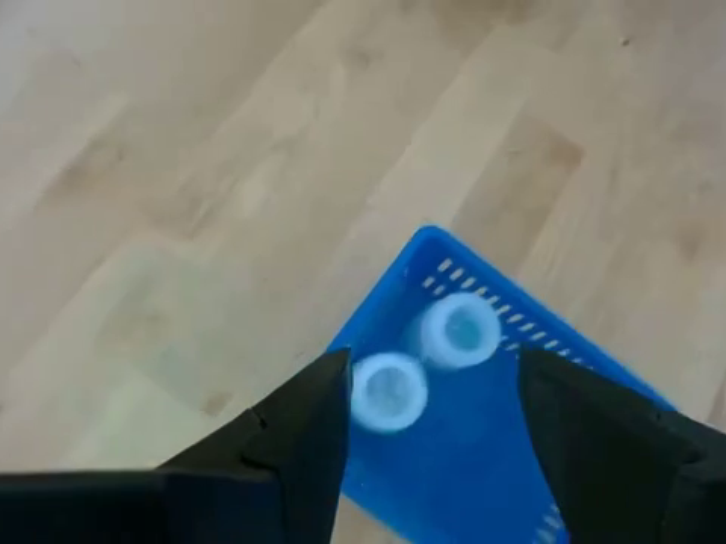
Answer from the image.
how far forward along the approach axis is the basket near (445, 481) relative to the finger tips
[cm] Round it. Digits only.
10
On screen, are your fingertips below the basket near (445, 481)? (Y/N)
N
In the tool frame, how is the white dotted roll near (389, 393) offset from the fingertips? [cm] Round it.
left by 1, down by 6, forward by 7
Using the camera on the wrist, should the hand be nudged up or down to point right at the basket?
down
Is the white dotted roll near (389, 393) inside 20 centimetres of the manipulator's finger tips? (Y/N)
Y
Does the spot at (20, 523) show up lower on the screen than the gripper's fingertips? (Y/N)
Y
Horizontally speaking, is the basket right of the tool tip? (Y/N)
Y
